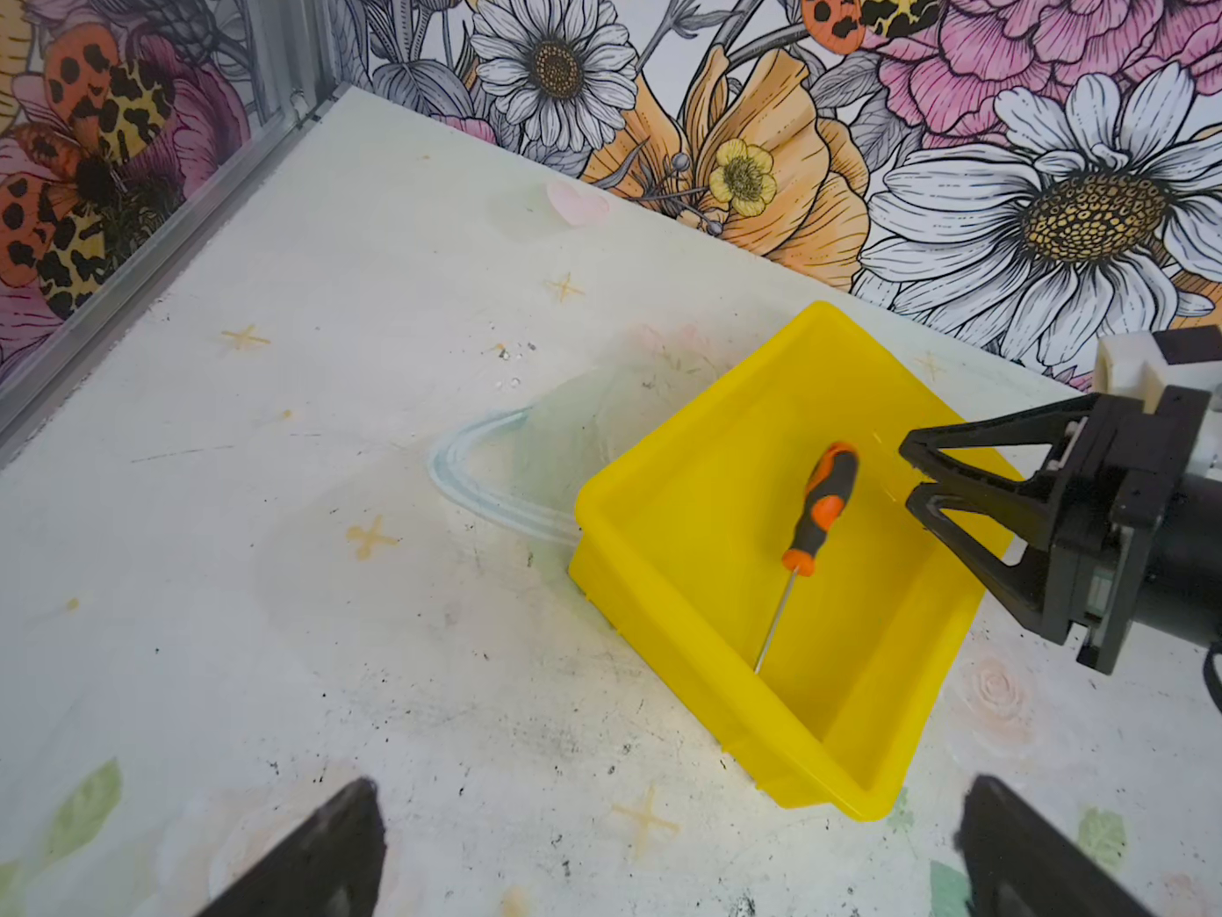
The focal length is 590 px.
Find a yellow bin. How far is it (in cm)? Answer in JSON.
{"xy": [688, 511], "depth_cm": 36.7}
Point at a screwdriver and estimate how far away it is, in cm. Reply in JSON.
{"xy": [829, 489], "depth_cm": 35.6}
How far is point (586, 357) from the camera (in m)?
0.407
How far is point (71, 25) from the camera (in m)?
0.302
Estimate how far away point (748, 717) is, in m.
0.244
